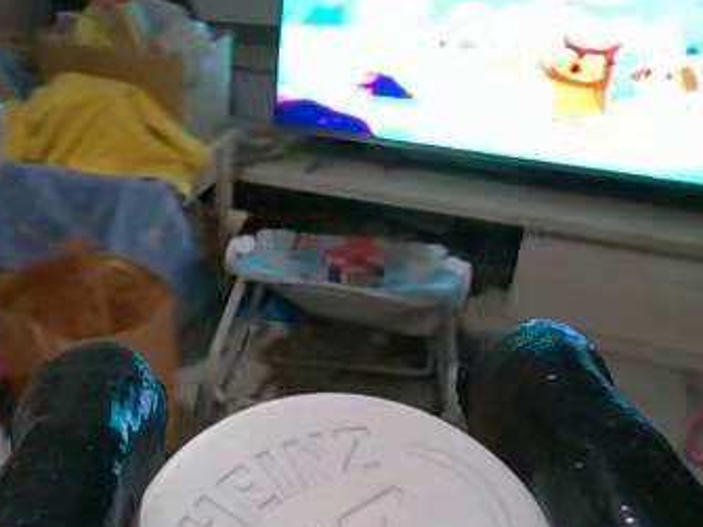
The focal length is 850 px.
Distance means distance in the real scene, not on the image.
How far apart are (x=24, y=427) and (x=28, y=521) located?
0.016 m

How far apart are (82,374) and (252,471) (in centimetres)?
1.9

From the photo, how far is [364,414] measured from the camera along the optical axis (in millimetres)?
80

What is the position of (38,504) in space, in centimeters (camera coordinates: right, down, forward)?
(-2.3, 1.8, 6.0)

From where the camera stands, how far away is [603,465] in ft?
0.231

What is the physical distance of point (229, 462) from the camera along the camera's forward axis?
0.073 meters

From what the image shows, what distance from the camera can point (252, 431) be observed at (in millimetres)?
76

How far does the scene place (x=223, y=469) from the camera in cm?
7.2

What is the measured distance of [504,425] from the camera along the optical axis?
8.4 cm

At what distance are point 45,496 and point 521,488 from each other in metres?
0.041

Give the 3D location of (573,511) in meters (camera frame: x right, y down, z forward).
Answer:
(0.018, 0.020, 0.070)

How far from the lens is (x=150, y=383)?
0.081m

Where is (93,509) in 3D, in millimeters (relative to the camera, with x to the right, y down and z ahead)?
(-20, 19, 63)

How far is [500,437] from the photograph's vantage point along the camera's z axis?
85 millimetres

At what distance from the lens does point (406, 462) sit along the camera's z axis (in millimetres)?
75
